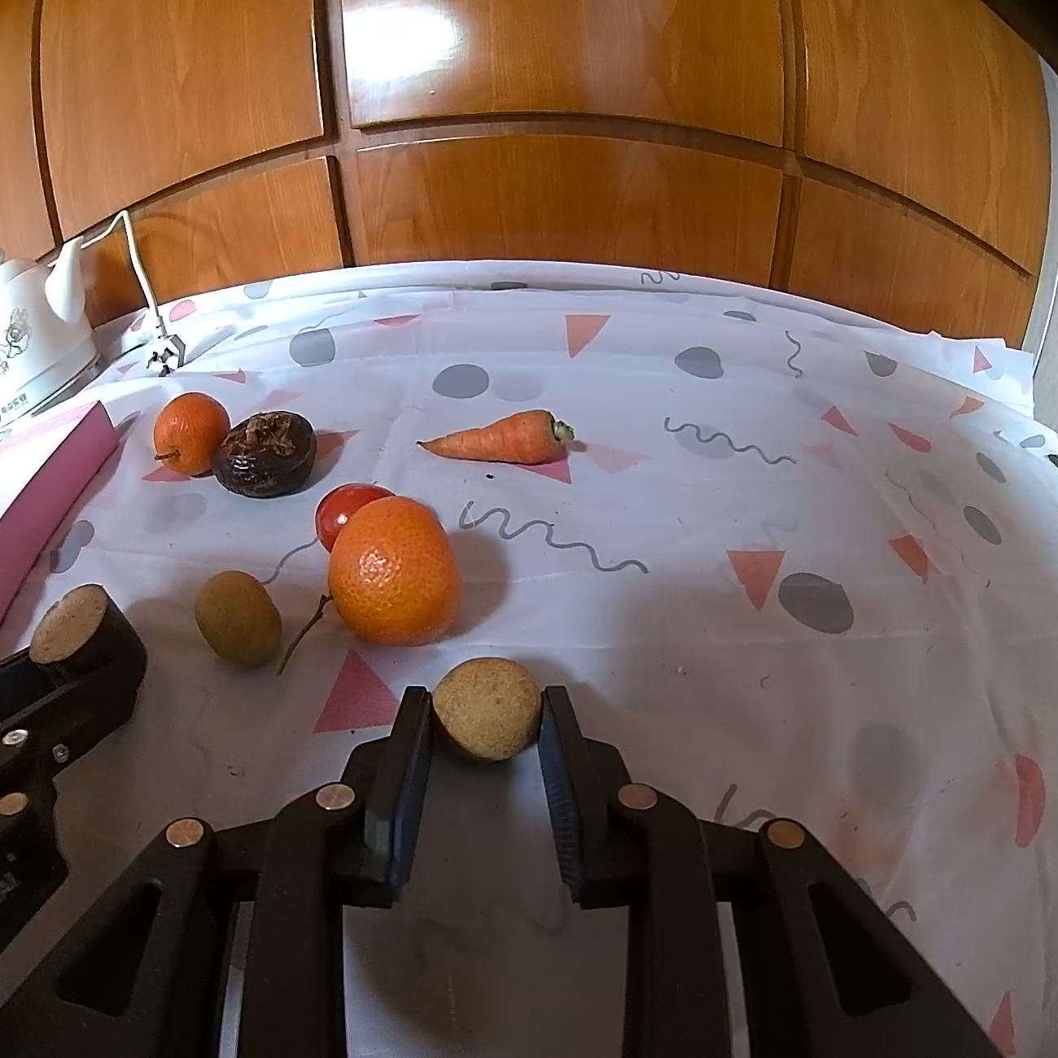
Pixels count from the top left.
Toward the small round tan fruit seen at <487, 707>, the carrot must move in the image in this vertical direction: down.
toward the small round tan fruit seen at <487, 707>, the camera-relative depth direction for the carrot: closer
